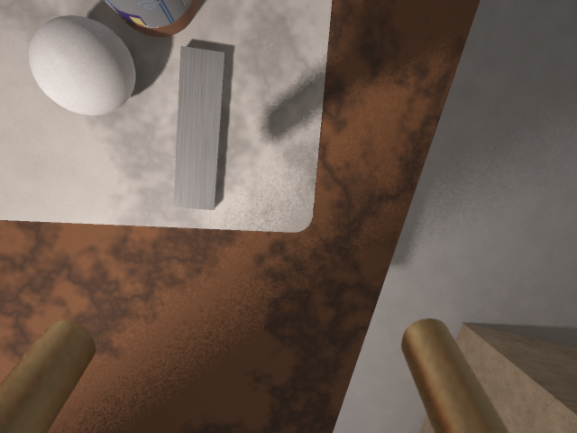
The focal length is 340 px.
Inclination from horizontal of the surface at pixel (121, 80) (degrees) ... 67
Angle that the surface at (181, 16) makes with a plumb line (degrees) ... 1
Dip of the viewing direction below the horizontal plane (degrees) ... 77
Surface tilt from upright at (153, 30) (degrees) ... 1
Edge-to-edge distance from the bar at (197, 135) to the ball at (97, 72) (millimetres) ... 21
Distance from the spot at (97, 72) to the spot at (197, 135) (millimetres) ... 54
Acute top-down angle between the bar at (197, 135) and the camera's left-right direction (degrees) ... 84
